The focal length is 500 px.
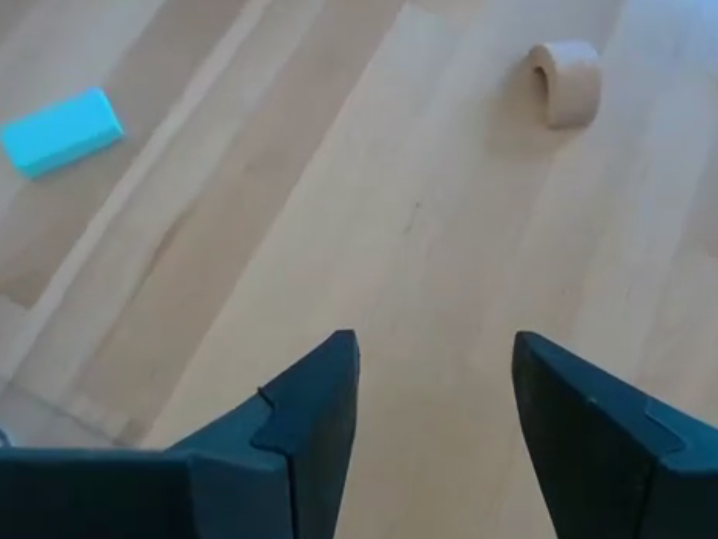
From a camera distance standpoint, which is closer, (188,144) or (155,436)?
(155,436)

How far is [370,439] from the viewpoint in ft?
0.902

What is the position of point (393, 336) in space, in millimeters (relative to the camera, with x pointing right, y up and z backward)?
(21, -39, -291)

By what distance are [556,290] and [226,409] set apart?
8.08 inches

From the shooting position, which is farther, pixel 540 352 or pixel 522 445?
pixel 522 445

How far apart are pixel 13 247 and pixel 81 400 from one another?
0.327ft

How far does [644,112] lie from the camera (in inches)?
13.32

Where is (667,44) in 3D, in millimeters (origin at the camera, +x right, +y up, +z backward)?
(228, 167, -355)

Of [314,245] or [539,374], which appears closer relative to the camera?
[539,374]

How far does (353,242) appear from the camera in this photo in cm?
30.6

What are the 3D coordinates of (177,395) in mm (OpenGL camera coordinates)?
(-99, -69, -278)

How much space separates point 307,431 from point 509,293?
0.253 metres

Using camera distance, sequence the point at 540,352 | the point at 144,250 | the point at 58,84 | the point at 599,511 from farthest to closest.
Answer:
1. the point at 58,84
2. the point at 144,250
3. the point at 540,352
4. the point at 599,511

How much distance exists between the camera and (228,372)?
283mm

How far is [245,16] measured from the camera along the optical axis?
1.139 ft

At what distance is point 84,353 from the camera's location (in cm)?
28.3

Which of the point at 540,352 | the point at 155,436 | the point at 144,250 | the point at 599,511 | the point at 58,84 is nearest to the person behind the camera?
the point at 599,511

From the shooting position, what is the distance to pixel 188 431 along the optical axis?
274 mm

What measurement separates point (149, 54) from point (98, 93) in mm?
46

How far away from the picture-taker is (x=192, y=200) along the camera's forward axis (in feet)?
1.016

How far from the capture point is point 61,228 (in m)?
0.302

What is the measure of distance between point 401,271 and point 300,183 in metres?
0.084

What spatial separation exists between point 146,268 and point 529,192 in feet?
0.788
